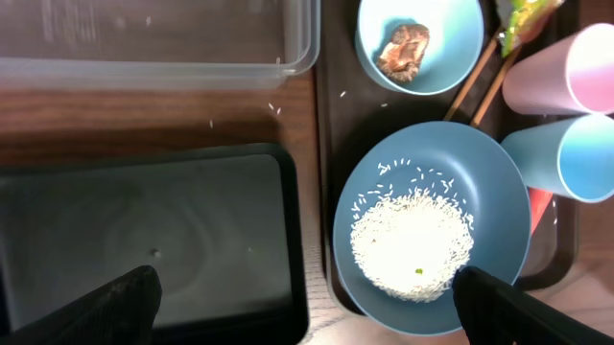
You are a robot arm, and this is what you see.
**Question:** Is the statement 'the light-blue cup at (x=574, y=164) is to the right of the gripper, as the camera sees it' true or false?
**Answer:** true

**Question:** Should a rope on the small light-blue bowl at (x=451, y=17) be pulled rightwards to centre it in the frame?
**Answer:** no

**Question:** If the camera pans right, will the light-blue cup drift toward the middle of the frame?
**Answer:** yes

